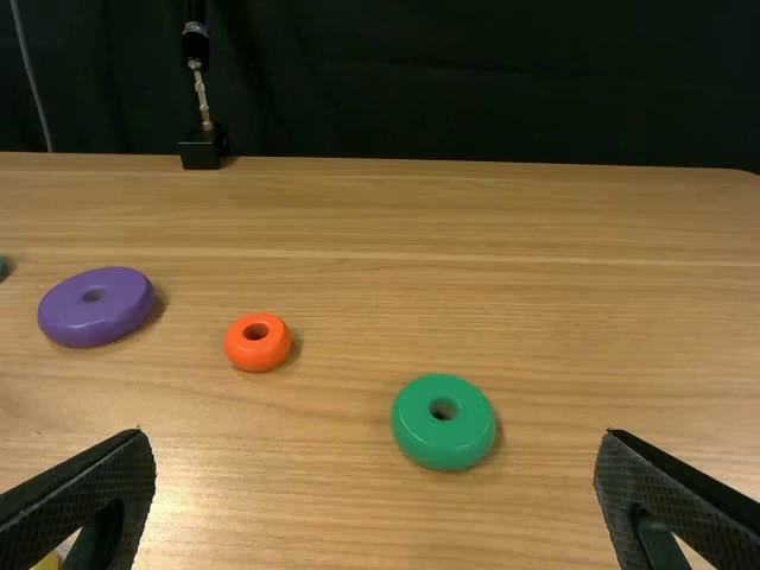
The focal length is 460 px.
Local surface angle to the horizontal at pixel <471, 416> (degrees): 1°
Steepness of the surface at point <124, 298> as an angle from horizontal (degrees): 3°
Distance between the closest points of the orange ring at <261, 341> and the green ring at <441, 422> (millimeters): 83 millimetres
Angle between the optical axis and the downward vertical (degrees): 53°
